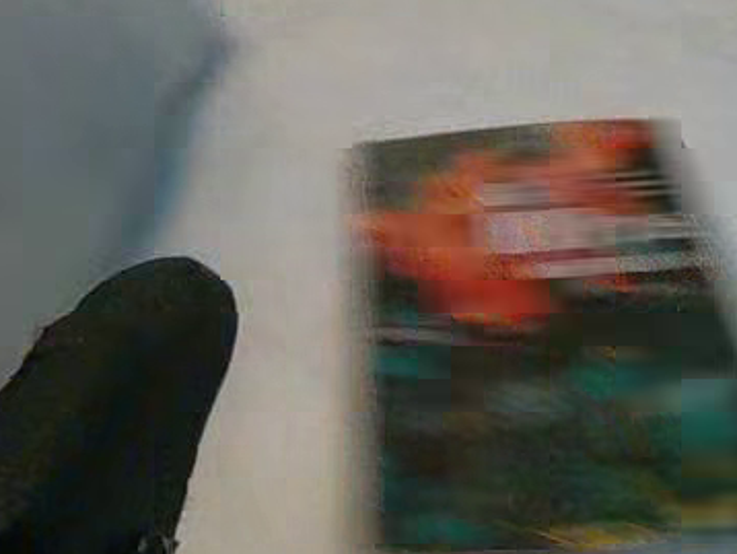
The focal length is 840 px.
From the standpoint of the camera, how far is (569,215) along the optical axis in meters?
0.340

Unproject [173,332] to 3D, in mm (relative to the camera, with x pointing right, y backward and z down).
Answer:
(-19, -86, 6)

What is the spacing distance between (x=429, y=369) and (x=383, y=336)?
0.023m

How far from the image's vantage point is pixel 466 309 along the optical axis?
312 mm

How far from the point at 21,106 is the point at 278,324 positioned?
122 millimetres

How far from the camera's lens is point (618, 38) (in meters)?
0.464

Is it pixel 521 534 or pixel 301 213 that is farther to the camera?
pixel 301 213

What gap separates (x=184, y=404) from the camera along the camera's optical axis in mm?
88

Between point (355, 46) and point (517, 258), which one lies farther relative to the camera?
point (355, 46)

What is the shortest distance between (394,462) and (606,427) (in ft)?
0.231

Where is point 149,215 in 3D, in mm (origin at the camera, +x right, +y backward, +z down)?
(-94, -370, -27)

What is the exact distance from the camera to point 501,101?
0.422 m

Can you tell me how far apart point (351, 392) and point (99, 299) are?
0.216 meters

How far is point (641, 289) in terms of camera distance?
310mm

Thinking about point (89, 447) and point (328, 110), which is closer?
point (89, 447)

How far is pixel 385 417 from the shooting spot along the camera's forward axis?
0.931 ft

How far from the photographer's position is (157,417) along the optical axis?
8.1 centimetres
